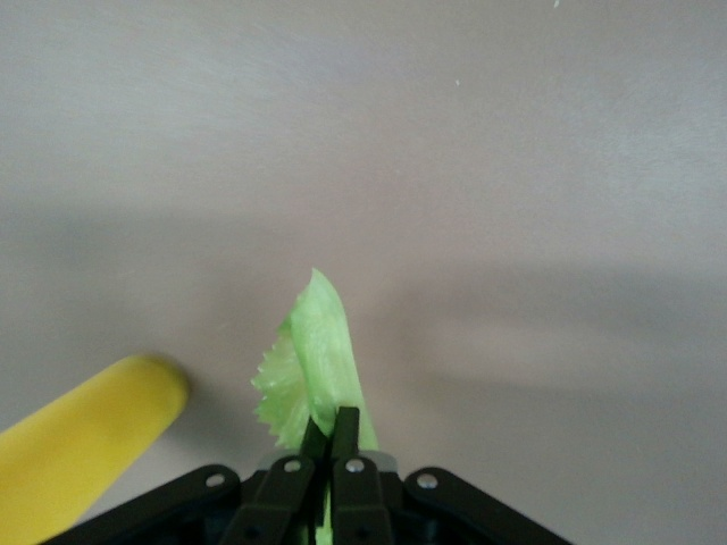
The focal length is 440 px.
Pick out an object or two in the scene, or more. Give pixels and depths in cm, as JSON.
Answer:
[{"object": "ruffled green lettuce leaf", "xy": [312, 353], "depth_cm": 15.0}, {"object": "yellow squeeze bottle", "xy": [80, 436], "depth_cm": 18.4}]

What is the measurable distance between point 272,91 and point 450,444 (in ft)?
0.704

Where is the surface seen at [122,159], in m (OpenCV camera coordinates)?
(-0.131, -0.062, 0.234)

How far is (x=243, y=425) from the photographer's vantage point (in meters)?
0.262

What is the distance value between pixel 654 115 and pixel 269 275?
0.682 ft

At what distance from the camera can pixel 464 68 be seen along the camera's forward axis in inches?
8.29

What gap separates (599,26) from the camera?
0.202 metres

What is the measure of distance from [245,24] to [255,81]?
0.088 feet

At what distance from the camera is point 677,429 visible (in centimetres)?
23.9

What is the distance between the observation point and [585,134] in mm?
212

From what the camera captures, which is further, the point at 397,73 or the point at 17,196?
the point at 17,196

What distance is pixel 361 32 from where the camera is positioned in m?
0.211

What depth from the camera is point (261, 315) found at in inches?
9.67

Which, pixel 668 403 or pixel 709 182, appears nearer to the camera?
pixel 709 182

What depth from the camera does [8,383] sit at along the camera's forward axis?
270 millimetres

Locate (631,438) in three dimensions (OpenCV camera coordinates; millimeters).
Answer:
(147, 92, 242)

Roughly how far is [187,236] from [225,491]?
165 mm

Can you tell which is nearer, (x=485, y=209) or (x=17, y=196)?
(x=485, y=209)
